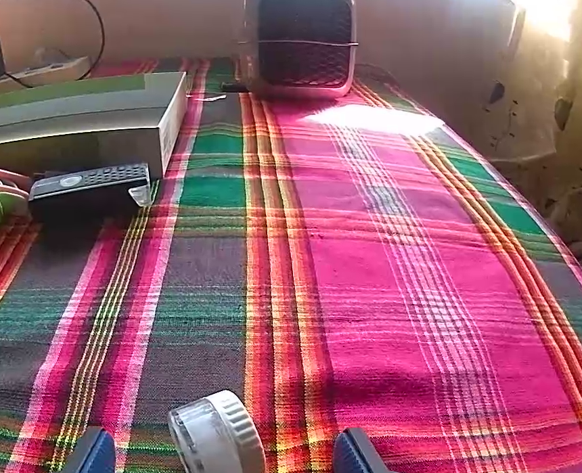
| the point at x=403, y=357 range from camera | 150 mm |
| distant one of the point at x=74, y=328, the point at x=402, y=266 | the point at x=402, y=266 |
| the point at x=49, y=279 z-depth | 167 mm |
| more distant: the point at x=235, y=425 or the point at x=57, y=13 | the point at x=57, y=13 |
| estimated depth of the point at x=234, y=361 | 141 mm |
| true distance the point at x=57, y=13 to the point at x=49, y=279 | 585 mm |
